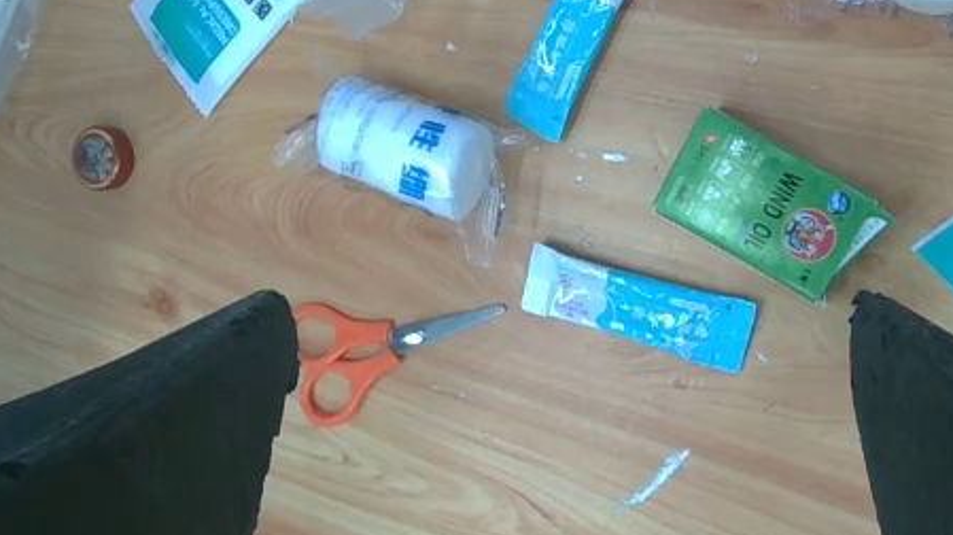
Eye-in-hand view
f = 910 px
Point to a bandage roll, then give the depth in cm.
x=395, y=151, 28.8 cm

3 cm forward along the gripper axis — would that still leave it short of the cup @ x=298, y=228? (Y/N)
I don't see the cup anywhere in the frame.

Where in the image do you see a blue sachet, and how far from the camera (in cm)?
x=644, y=306, 29.1 cm

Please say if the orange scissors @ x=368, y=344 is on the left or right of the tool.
Left, judging by the image.

